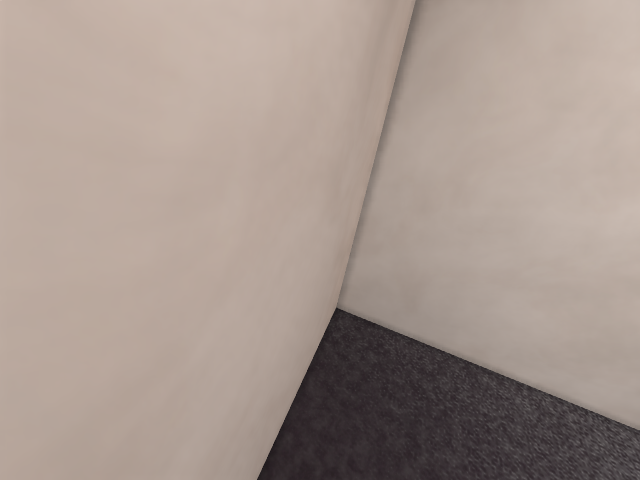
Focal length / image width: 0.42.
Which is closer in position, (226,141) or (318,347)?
(226,141)

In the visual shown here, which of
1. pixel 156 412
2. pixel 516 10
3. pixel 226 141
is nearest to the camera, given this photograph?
pixel 226 141

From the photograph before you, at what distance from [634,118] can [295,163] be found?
0.94 m

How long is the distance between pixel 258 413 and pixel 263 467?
0.51 meters

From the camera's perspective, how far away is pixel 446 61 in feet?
2.66

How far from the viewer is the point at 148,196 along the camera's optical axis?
0.17 m

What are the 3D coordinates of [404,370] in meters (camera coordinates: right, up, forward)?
(0.395, -0.610, 1.322)

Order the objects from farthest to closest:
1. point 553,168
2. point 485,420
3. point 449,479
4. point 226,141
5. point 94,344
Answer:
point 485,420 > point 449,479 > point 553,168 > point 226,141 > point 94,344

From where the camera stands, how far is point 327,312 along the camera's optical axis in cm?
125.9

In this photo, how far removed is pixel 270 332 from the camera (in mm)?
517

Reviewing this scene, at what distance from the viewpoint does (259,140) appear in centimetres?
26.7

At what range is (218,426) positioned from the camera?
0.42 meters

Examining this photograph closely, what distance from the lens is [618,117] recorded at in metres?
0.74

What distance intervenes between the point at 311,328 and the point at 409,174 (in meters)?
0.65

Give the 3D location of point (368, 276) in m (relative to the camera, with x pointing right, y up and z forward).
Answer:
(0.232, -0.175, 1.354)

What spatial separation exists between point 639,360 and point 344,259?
117.7 centimetres

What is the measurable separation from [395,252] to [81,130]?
3.884 feet

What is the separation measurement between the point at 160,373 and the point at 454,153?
98.4 centimetres

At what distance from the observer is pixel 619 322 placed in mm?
1025

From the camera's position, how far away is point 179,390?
28.2 centimetres

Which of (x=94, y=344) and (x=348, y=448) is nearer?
(x=94, y=344)

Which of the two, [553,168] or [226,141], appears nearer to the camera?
[226,141]

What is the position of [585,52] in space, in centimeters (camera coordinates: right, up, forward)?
(65.8, 46.4, 70.1)
